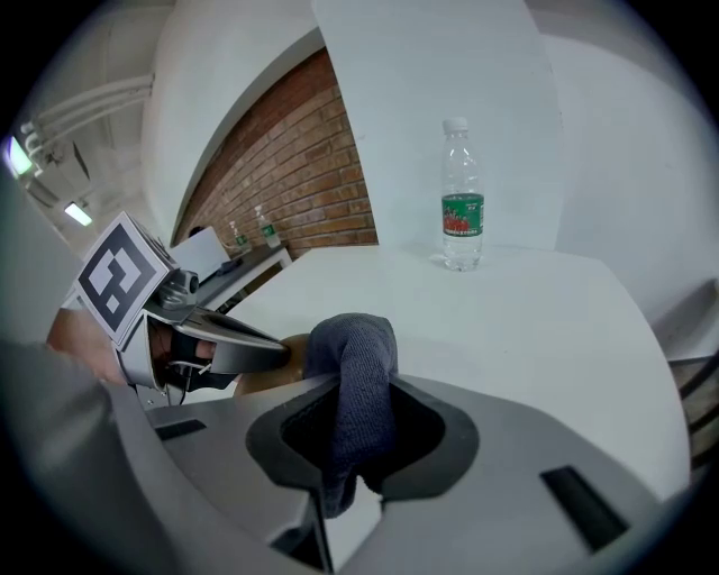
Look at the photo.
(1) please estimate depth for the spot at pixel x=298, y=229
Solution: Approximately 76.1 centimetres
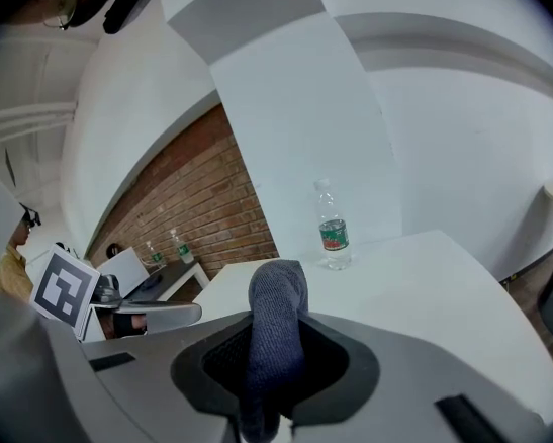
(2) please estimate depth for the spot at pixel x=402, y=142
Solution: Approximately 30.7 centimetres
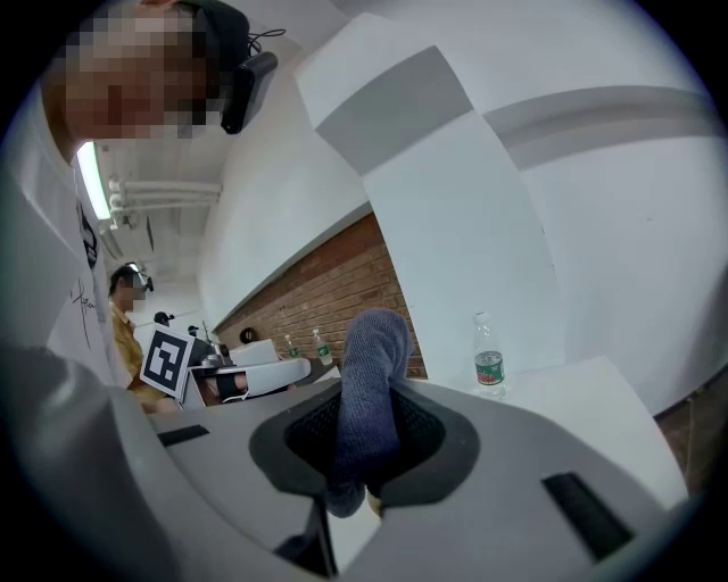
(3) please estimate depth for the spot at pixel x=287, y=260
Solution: Approximately 88.6 centimetres
